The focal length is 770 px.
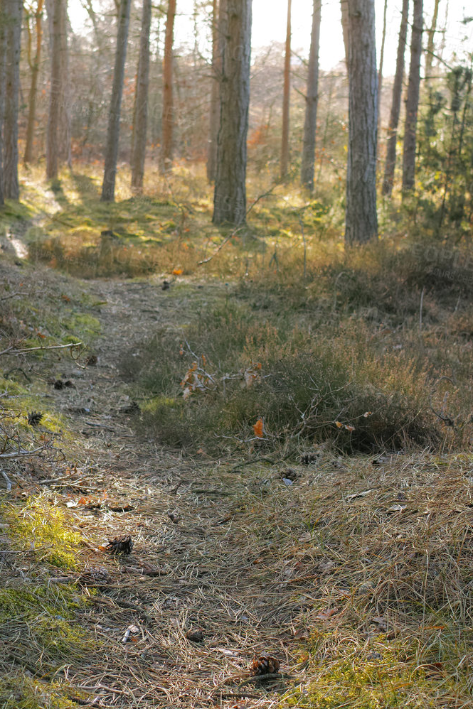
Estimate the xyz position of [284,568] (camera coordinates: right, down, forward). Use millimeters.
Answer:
(202, 865, 3310)

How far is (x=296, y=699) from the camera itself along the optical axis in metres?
2.54

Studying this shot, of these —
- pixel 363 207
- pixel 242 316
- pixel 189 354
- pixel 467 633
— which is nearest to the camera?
pixel 467 633

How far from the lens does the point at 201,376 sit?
206 inches

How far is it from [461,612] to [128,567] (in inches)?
52.4

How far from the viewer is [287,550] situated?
3.42m

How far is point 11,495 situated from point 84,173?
2085 cm

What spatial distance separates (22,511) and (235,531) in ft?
3.08

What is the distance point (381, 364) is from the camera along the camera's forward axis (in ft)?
17.4

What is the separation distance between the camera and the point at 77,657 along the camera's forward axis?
268cm

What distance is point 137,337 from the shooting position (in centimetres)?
695

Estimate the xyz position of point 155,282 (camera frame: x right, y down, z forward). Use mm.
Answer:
(-985, -891, 9431)

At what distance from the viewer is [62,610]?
290 centimetres

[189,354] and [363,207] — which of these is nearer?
[189,354]

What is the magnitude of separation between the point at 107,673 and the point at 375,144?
907 centimetres

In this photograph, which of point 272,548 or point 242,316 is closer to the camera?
point 272,548

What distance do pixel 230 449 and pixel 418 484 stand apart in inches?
50.9

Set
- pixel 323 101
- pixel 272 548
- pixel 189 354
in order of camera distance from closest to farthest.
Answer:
pixel 272 548 → pixel 189 354 → pixel 323 101

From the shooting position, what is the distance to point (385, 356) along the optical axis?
5413 millimetres

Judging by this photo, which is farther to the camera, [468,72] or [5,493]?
[468,72]

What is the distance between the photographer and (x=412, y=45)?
1619 cm

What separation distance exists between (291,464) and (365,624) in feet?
5.42

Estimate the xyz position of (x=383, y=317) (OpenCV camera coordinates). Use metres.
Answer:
(1.41, -0.37, 7.42)
